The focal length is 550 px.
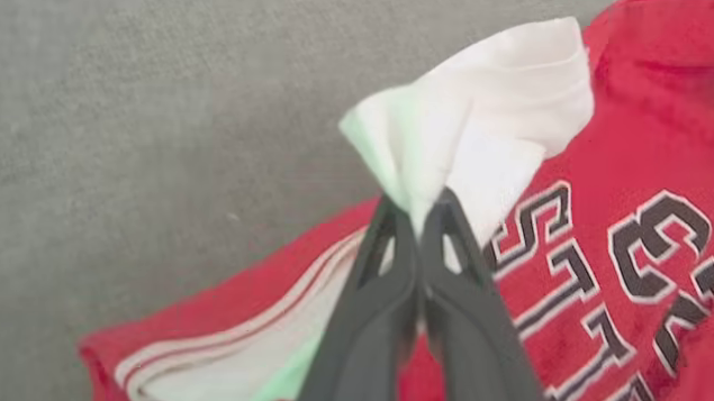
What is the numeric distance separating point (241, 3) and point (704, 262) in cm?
27.6

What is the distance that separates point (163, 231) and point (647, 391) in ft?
0.716

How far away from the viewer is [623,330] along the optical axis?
0.258 meters

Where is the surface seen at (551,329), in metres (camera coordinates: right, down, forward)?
(0.087, 0.057, 0.248)

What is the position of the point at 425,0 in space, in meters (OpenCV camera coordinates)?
(0.040, -0.119, 0.312)

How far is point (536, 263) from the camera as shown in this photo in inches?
10.20

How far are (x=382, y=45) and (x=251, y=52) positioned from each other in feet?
0.227

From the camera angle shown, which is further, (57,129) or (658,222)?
(658,222)

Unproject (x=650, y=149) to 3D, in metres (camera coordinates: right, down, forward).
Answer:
(0.175, -0.029, 0.310)

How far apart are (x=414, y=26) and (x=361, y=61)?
0.047 metres

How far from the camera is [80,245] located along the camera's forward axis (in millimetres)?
205

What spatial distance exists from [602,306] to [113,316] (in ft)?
0.673

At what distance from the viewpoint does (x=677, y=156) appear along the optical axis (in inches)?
12.42

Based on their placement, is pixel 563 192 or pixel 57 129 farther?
pixel 563 192

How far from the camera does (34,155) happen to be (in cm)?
21.3

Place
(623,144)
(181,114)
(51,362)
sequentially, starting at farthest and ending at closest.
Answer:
(623,144), (181,114), (51,362)

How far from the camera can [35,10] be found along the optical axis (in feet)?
0.784

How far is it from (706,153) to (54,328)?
0.352 metres

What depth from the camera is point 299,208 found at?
23.3cm

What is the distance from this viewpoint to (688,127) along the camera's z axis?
0.330 meters

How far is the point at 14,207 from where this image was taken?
0.670ft

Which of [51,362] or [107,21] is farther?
[107,21]

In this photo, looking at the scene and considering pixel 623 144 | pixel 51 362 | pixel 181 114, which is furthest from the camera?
pixel 623 144
